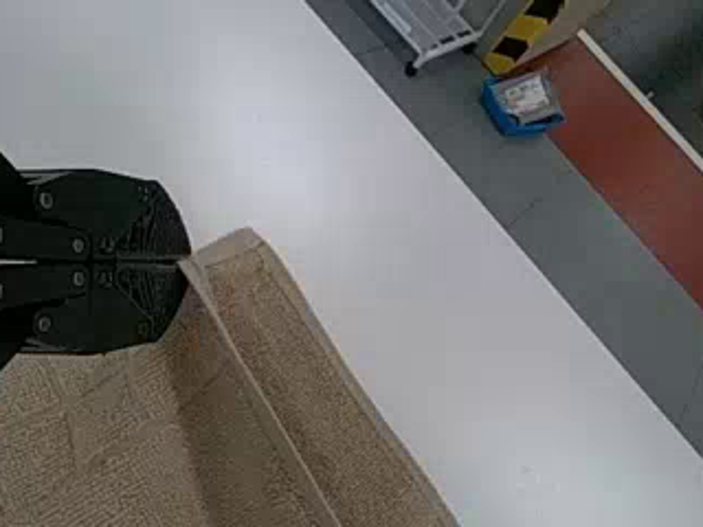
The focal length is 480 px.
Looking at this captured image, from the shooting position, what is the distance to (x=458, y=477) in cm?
27.6

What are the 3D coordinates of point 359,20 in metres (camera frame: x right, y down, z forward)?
(0.029, -0.901, 1.754)

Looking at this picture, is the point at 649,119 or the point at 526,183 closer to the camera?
the point at 526,183

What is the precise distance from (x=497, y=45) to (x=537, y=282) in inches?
70.95

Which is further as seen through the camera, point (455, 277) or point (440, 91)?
point (440, 91)

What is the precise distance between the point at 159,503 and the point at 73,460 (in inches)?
1.65

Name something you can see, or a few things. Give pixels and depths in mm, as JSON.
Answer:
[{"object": "towel", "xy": [255, 372], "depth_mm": 250}]

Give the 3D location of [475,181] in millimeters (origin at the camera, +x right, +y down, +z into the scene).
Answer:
(426, -282, 1631)

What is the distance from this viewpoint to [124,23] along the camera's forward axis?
319mm

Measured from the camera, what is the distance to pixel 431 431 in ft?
0.923

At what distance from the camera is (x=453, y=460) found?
0.915 feet

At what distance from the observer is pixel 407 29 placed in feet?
5.608

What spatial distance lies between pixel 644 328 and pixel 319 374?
1.752 metres

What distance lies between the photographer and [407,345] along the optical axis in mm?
299

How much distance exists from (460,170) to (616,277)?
27.62 inches

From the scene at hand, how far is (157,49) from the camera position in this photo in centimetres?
32.0

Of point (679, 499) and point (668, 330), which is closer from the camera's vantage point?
point (679, 499)

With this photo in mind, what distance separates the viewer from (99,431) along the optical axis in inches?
8.35
